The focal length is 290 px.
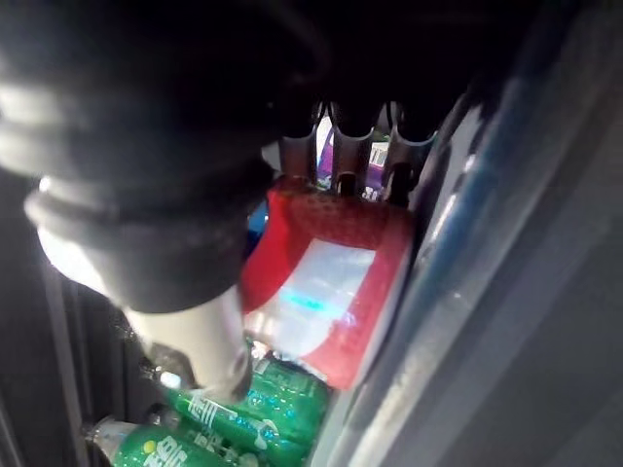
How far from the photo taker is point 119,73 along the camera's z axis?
0.040 metres

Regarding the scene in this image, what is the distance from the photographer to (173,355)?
0.079 m

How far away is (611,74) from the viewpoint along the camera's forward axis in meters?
0.041

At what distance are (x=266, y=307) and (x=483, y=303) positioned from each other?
59 mm

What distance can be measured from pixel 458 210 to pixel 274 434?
0.893 ft

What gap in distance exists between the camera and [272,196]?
3.97 inches

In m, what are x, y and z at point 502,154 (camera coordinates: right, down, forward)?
(0.040, -0.018, 0.059)

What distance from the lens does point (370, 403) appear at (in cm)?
9.8

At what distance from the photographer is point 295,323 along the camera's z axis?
9.0cm

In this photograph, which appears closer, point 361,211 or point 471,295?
point 471,295

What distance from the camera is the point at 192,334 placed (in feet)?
0.246

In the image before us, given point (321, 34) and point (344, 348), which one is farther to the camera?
point (344, 348)

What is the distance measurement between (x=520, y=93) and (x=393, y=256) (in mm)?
48

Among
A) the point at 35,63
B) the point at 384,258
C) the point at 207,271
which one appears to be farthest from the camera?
the point at 384,258

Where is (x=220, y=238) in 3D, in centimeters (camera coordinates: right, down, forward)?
(-1.7, -0.1, 6.0)

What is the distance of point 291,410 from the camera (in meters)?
0.252

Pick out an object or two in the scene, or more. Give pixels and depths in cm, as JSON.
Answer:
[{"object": "gum tub", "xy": [326, 282], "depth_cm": 8.9}]

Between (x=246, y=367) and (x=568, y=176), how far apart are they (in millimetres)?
93
